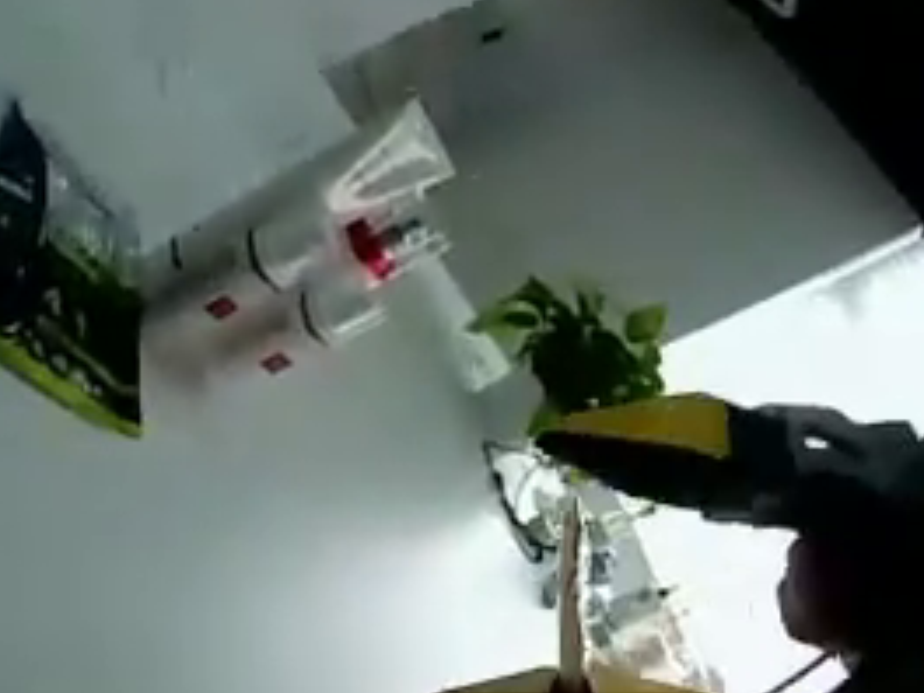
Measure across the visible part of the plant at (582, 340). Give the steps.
Real size ≈ 31.3 cm
Endpoints: (509, 362), (667, 315)
Size in the image = √((667 - 509)² + (362 - 315)²) = 165 px
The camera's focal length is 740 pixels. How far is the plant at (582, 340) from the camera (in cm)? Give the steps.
Depth = focal length × real size / size in the image = 740 × 31.3 / 165 = 140.4 cm
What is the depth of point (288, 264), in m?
0.351
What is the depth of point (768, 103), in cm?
339.5
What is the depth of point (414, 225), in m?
0.410
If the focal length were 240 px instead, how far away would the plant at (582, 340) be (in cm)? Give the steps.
Depth = focal length × real size / size in the image = 240 × 31.3 / 165 = 45.5 cm
